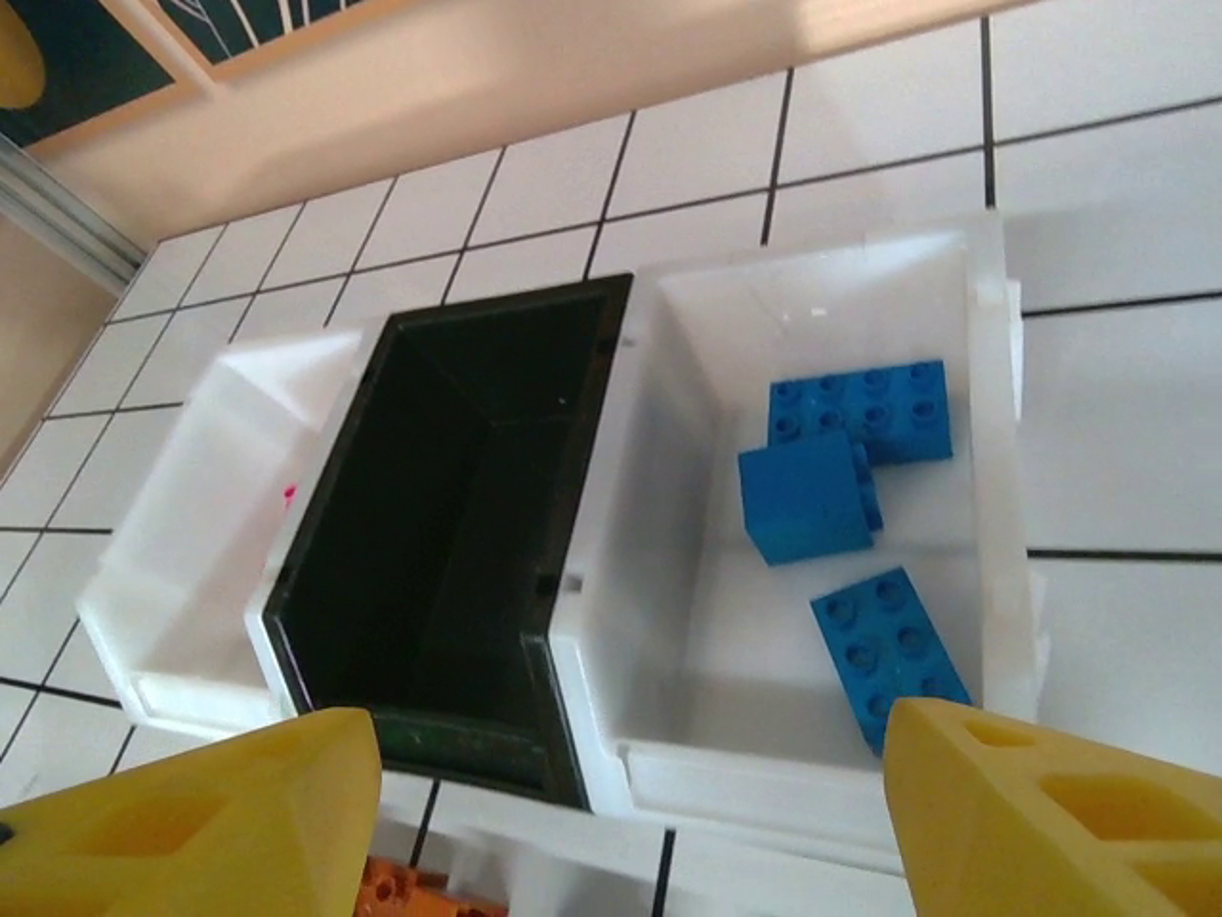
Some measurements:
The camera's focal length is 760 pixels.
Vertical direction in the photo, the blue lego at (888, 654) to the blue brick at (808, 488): up.
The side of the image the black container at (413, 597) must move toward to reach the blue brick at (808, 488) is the right.
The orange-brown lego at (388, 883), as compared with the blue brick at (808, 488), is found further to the left in the image.
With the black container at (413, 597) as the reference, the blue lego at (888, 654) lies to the right in the picture.
